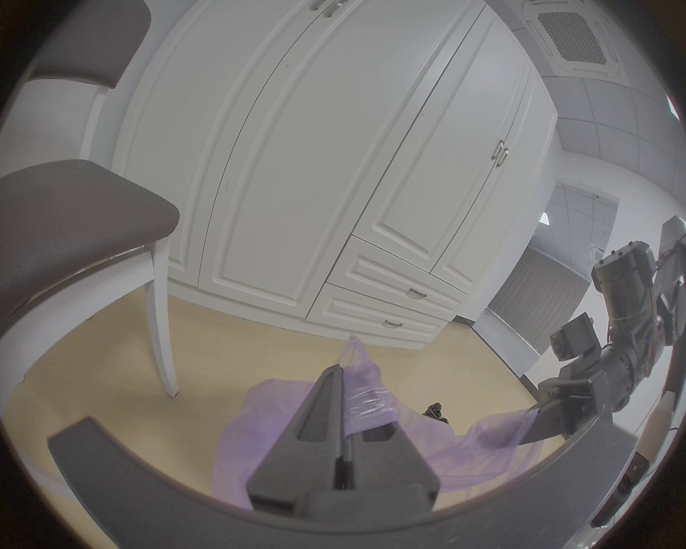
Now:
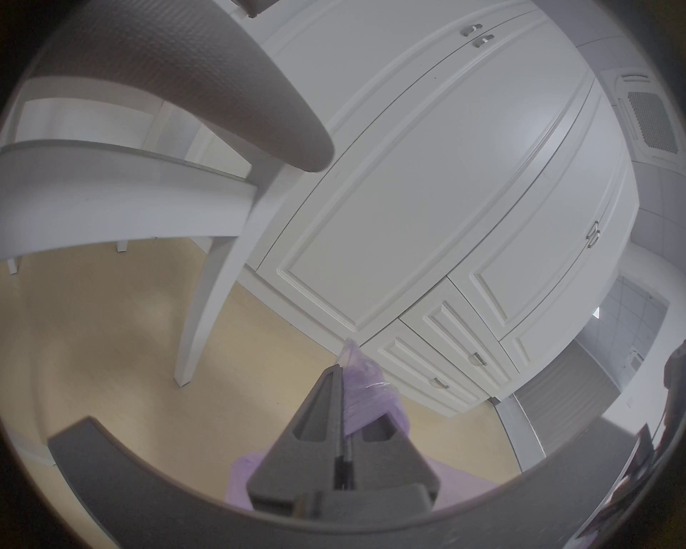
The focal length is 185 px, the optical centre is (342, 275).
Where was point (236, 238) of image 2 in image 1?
[153, 281]
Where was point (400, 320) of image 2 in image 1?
[328, 283]
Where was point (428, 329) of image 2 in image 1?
[357, 282]
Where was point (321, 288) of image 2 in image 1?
[252, 280]
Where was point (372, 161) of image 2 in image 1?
[251, 162]
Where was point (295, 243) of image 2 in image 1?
[217, 252]
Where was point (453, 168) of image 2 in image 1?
[324, 142]
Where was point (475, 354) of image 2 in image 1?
[411, 290]
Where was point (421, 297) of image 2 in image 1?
[337, 258]
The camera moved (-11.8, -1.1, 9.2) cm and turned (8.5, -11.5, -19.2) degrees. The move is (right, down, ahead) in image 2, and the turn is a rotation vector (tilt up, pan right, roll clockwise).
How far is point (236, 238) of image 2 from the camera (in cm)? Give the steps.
Same point in image 1: (153, 281)
Lens distortion: too large to triangulate
Estimated depth ~ 12.8 cm
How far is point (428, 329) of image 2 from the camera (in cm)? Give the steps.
Same point in image 1: (357, 282)
Lens distortion: too large to triangulate
Estimated depth ~ 53.3 cm
